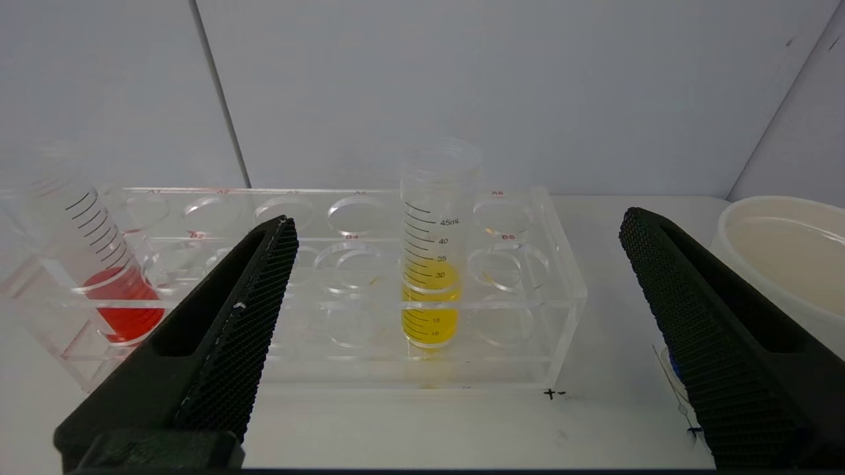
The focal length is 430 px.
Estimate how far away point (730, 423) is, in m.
0.079
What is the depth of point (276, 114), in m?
0.306
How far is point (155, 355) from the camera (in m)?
0.076
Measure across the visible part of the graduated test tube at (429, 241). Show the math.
Actual span ≈ 2.5 cm
Edge pixels: (402, 237), (464, 247)
Span in the image = √((464 − 402)² + (247 − 237)²) = 63 px
